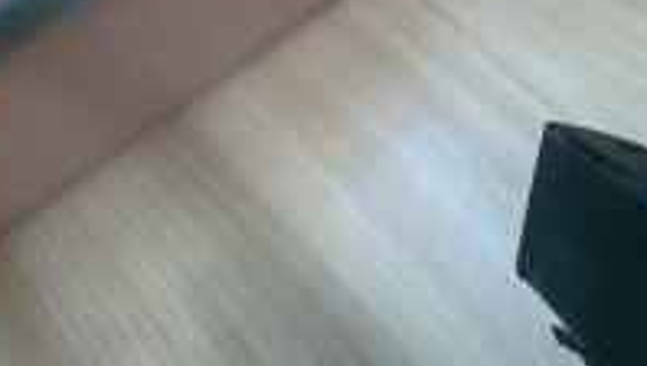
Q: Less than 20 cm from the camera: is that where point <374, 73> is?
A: No
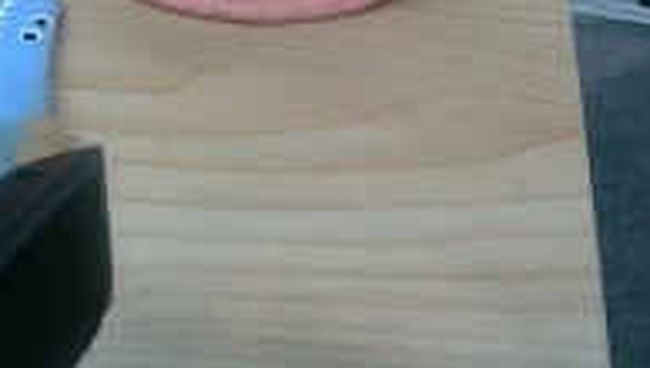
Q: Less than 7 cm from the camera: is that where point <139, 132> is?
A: No
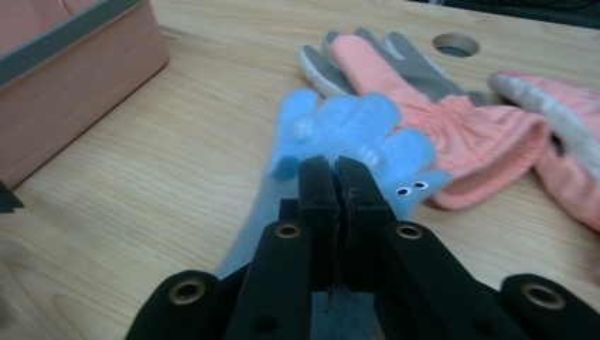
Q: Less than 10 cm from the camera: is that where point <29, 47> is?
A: No
